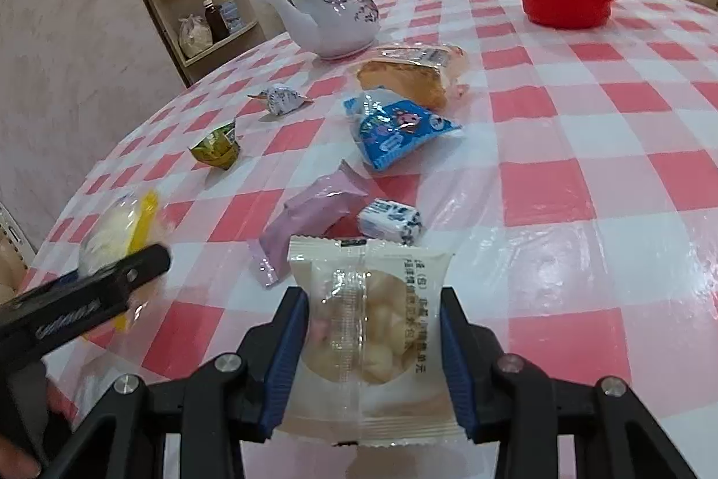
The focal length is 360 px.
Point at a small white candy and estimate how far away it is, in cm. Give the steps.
Location: (392, 220)
Edges: (357, 215), (422, 226)
Apparent size = sqrt((422 - 357)^2 + (226 - 215)^2) = 66 px
Actual size: about 3.9 cm
Depth = focal length * actual size / apparent size = 360 * 3.9 / 66 = 21.3 cm
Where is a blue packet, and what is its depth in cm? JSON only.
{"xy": [395, 126], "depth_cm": 25.1}
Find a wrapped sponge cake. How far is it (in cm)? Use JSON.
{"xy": [406, 74], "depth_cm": 30.6}
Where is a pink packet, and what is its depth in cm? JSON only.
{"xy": [308, 216], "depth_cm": 22.2}
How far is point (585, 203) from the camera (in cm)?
18.7
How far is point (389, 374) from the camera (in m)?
0.099
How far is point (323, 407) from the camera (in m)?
0.096
